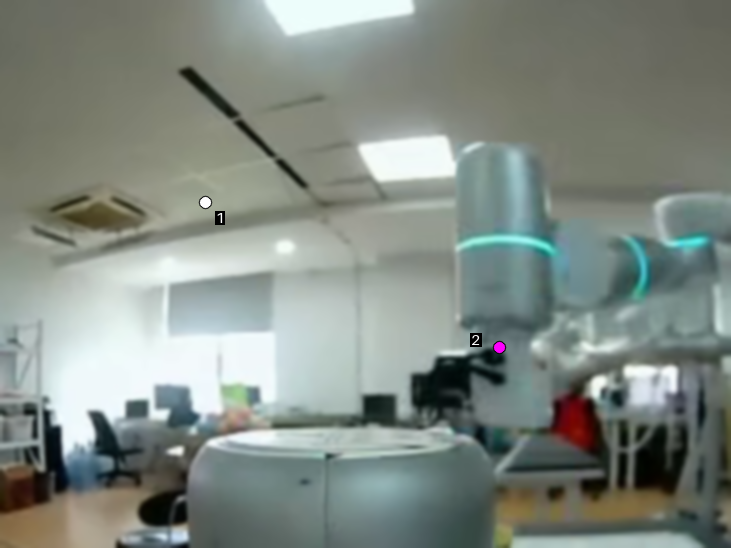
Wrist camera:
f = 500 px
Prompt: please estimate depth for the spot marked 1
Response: 4.13 m

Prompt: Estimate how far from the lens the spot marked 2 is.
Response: 0.44 m

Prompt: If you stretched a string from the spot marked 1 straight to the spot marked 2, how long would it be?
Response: 4.03 m

